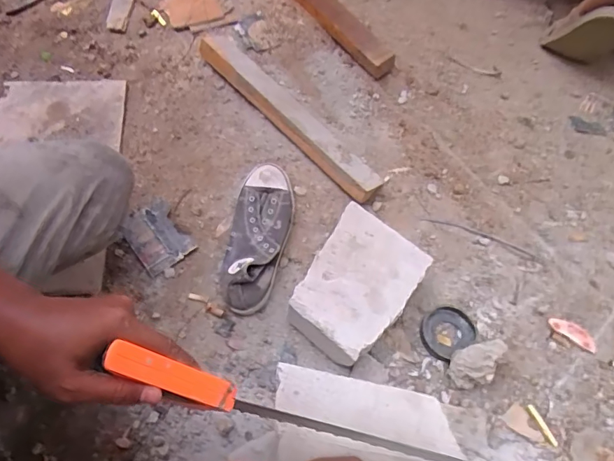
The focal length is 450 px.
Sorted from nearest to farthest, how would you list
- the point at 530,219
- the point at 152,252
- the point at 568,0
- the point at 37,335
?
the point at 37,335, the point at 152,252, the point at 530,219, the point at 568,0

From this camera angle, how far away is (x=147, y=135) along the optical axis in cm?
89.3

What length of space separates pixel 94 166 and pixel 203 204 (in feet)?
0.80

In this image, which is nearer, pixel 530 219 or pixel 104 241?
pixel 104 241

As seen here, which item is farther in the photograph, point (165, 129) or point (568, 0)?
point (568, 0)

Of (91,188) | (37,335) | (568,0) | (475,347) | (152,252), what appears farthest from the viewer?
(568,0)

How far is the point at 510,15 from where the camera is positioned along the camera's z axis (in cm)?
117.5

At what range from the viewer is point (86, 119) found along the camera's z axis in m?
0.88

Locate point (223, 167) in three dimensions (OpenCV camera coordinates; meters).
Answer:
(-0.161, -0.121, 0.858)

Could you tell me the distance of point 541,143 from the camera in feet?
3.08

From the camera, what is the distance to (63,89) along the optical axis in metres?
0.91

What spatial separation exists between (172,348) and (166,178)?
54.6 centimetres

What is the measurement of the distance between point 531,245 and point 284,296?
1.468 ft

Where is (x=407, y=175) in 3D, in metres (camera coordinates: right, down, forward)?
(0.194, -0.107, 0.876)

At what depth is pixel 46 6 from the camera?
108.6cm

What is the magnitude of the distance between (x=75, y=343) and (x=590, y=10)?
1.16m

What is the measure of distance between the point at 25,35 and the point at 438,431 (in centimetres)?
117.4

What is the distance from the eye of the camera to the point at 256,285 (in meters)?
0.69

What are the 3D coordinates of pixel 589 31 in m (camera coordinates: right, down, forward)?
(0.600, -0.425, 0.973)

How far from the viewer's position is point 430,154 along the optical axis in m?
0.90

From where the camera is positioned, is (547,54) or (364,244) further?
(547,54)

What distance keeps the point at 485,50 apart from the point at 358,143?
0.44m

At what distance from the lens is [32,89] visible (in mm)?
913
